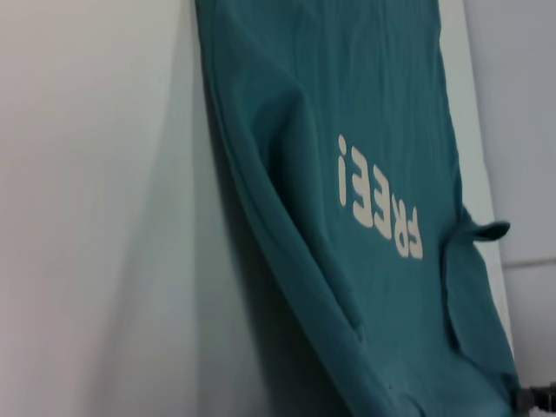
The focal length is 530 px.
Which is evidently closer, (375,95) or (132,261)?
(132,261)

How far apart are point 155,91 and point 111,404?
0.110 metres

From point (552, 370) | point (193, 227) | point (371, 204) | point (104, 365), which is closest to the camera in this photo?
point (104, 365)

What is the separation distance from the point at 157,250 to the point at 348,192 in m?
0.186

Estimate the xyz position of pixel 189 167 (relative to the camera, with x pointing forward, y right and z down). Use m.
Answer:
(0.207, -0.032, -0.018)

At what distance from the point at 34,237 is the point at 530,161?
916 millimetres

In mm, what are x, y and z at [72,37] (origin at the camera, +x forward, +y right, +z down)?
(168, -63, -55)

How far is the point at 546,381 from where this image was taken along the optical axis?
32.04 inches

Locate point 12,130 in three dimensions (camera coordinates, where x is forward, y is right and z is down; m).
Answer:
(0.144, -0.070, -0.022)

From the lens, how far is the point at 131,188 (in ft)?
0.585

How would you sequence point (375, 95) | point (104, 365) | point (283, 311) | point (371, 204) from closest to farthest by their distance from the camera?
point (104, 365) → point (283, 311) → point (371, 204) → point (375, 95)

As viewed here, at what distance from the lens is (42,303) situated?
14.2 cm

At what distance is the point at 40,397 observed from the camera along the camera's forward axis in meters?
0.137

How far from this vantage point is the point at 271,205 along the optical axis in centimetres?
22.7

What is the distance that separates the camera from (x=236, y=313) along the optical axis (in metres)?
0.216

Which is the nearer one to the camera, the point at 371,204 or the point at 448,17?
the point at 371,204

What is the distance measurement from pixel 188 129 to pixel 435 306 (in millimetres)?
338

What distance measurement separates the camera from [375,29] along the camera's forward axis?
46.8 cm

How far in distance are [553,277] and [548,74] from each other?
354 millimetres

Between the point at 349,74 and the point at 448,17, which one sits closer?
the point at 349,74

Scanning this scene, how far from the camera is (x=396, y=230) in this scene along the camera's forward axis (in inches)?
16.41

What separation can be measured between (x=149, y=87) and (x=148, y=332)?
0.088 metres

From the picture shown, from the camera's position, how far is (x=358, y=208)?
35.3cm
